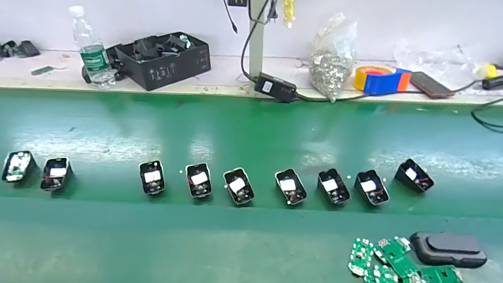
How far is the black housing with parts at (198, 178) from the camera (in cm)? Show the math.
Opposite edges: (196, 164), (202, 197)
Real size ≈ 6.9 cm
Apparent size = √((202 - 196)² + (197 - 164)²) = 34 px
Focal length ≈ 270 px
Distance = focal length × real size / apparent size = 270 × 6.9 / 34 = 54.8 cm
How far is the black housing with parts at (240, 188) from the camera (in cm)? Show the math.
Opposite edges: (232, 169), (244, 204)
Real size ≈ 7.3 cm
Apparent size = √((244 - 232)² + (204 - 169)²) = 37 px
Distance = focal length × real size / apparent size = 270 × 7.3 / 37 = 53.3 cm
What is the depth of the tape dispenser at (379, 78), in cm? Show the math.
Opposite edges: (354, 77), (408, 84)
Real size ≈ 17.2 cm
Apparent size = √((408 - 354)² + (84 - 77)²) = 54 px
Distance = focal length × real size / apparent size = 270 × 17.2 / 54 = 86.0 cm
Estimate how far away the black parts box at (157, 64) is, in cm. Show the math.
Opposite edges: (124, 69), (208, 46)
Real size ≈ 29.2 cm
Apparent size = √((208 - 124)² + (69 - 46)²) = 87 px
Distance = focal length × real size / apparent size = 270 × 29.2 / 87 = 90.6 cm
